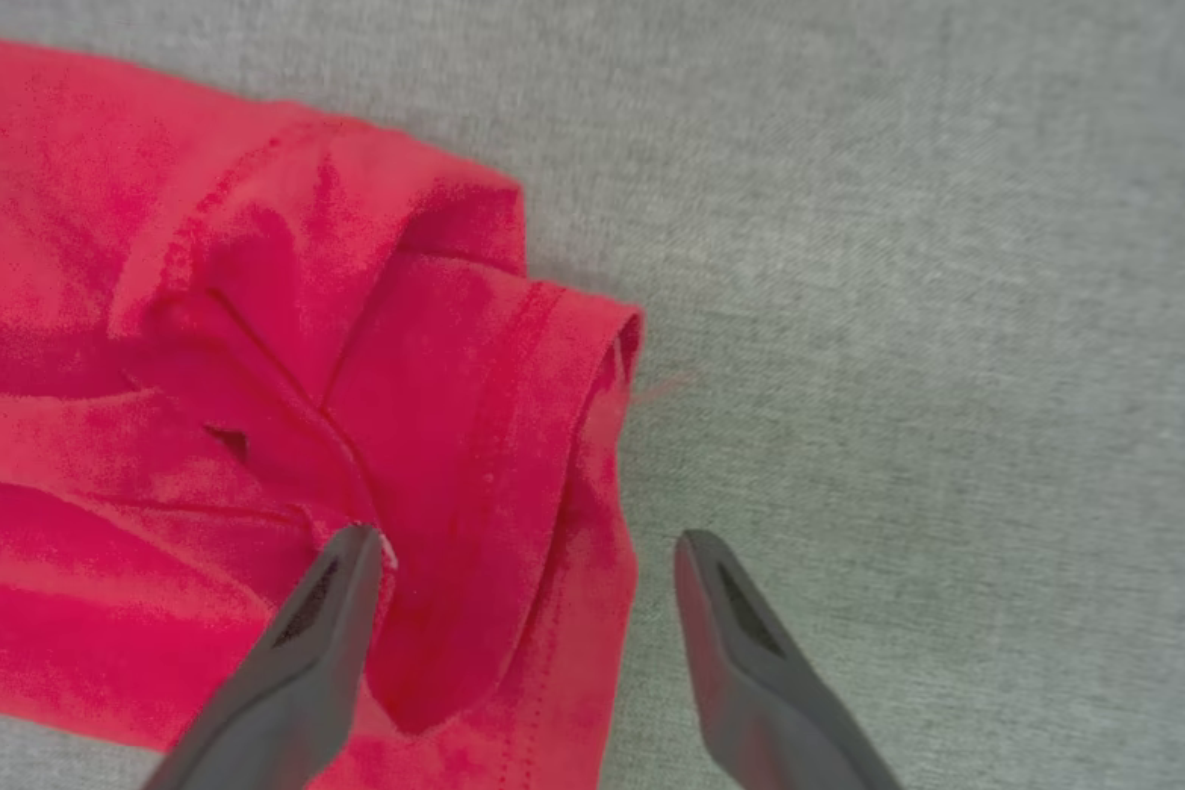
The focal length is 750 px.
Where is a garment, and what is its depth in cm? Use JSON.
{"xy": [37, 323], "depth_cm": 12.8}
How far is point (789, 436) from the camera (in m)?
0.14
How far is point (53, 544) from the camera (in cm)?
13.5
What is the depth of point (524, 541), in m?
0.12
